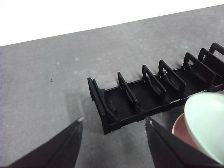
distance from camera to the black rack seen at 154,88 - 424 mm
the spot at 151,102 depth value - 420 mm
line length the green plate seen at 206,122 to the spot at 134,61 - 315 mm
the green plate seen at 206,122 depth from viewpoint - 298 mm
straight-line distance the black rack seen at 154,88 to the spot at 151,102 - 39 mm
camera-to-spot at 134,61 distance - 555 mm
